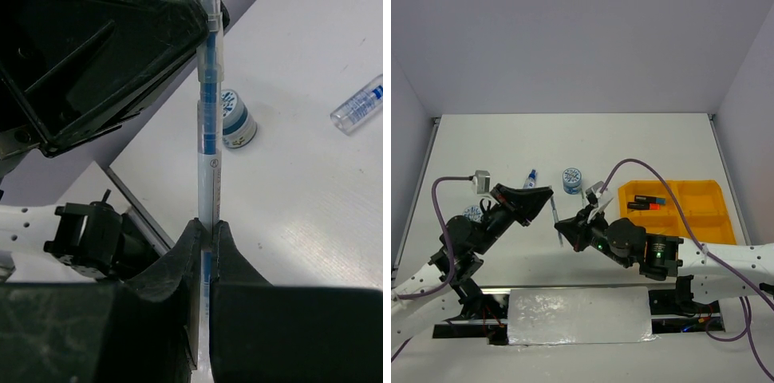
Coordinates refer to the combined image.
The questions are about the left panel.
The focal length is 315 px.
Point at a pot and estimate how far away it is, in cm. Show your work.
Position in the image: (235, 120)
Endpoints: (239, 95), (240, 146)
Apparent span = sqrt((240 - 239)^2 + (146 - 95)^2) = 51 px
Actual span ≈ 8.0 cm
Depth = focal length * actual span / apparent span = 315 * 8.0 / 51 = 49.4 cm
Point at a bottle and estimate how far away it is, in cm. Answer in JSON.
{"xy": [374, 96], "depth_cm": 40.2}
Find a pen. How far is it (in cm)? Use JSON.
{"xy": [211, 120], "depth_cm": 12.0}
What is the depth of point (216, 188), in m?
0.133
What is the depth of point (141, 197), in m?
0.567
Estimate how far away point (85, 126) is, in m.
0.128
